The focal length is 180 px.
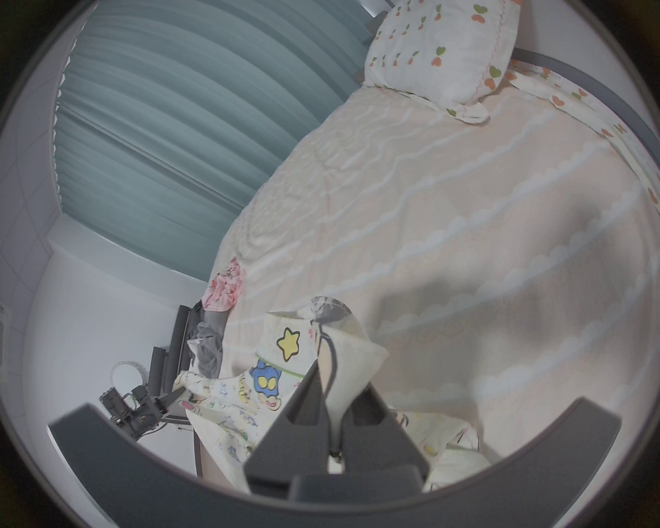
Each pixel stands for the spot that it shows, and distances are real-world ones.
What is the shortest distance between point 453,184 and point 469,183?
0.79 inches

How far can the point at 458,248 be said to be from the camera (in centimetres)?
15.8

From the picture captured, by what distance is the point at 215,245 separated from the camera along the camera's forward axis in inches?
69.82

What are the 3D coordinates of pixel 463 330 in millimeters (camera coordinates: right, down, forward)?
(119, 58, 130)

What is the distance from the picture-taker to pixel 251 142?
104.1cm

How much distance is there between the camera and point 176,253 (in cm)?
176.2

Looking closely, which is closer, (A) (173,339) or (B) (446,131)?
(B) (446,131)

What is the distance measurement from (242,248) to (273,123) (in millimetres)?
887

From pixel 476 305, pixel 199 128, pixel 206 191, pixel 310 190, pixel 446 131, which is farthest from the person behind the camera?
pixel 206 191

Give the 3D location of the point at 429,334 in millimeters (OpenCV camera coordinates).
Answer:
(96, 67, 150)

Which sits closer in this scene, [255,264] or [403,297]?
[403,297]

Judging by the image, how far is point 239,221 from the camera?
3.780 feet

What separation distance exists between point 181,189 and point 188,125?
569 mm

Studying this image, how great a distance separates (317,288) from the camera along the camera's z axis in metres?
0.294

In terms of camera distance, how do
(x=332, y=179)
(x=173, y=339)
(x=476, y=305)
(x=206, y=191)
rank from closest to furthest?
(x=476, y=305) → (x=332, y=179) → (x=206, y=191) → (x=173, y=339)

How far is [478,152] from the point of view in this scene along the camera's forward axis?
0.561 ft

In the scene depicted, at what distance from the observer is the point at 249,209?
106.1cm

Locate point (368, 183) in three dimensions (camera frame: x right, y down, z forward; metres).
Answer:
(0.071, -0.148, 0.305)

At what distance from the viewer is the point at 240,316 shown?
0.491 m

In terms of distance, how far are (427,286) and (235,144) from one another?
144.7cm

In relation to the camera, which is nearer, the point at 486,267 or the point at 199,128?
the point at 486,267

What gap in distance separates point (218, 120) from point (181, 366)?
2.698 metres

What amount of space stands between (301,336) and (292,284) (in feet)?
0.804
